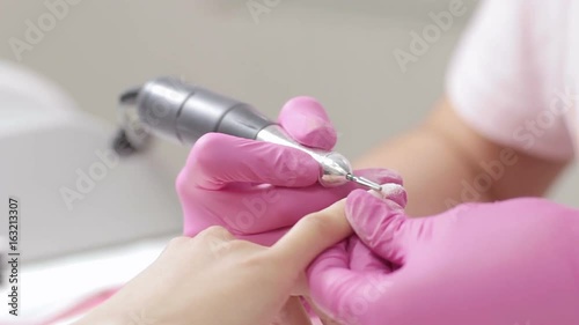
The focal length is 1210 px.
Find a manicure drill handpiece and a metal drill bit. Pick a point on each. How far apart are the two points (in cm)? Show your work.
Manicure drill handpiece: at (228, 119), depth: about 64.3 cm
Metal drill bit: at (364, 182), depth: about 59.6 cm
Difference in the image plane: about 7.6 cm
Depth difference = 64.3 - 59.6 = 4.7 cm
Distance = sqrt(difference in the image plane^2 + depth difference^2) = sqrt(7.6^2 + 4.7^2) = 8.9 cm
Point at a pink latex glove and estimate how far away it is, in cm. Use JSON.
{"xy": [261, 178], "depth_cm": 60.4}
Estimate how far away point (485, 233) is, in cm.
51.7
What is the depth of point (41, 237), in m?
0.922
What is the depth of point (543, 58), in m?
0.850
